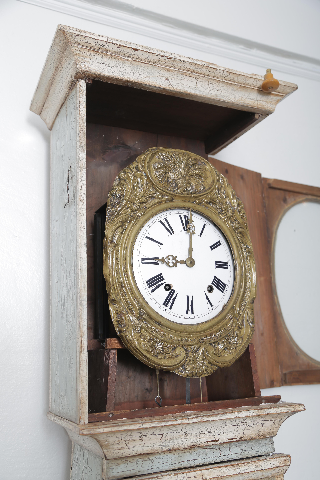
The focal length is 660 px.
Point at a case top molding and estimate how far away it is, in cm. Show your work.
Pixel: (145, 75)
Opposite edges: (45, 63), (293, 90)
Span in pixels = √((293 - 45)² + (90 - 63)²) = 249 px
Physical span ≈ 44.5 cm
Distance from the camera = focal length · physical span / span in pixels = 660 · 44.5 / 249 = 118.0 cm
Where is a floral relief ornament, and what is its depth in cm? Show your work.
Pixel: (124, 299)
Opposite edges: (157, 147), (193, 376)
Span in pixels = √((193 - 157)² + (376 - 147)²) = 232 px
Physical span ≈ 42.4 cm
Distance from the camera = focal length · physical span / span in pixels = 660 · 42.4 / 232 = 120.6 cm
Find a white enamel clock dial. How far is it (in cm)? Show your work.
Pixel: (182, 279)
Opposite edges: (161, 212), (205, 321)
Span in pixels = √((205 - 161)² + (321 - 212)²) = 118 px
Physical span ≈ 21.7 cm
Distance from the camera = focal length · physical span / span in pixels = 660 · 21.7 / 118 = 121.4 cm
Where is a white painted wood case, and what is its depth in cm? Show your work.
Pixel: (69, 262)
Opposite edges: (69, 418), (76, 82)
Span in pixels = √((76 - 69)² + (418 - 82)²) = 336 px
Physical span ≈ 57.9 cm
Distance from the camera = focal length · physical span / span in pixels = 660 · 57.9 / 336 = 113.7 cm
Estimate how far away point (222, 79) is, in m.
1.236
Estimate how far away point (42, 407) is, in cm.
125.3
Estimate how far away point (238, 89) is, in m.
1.258
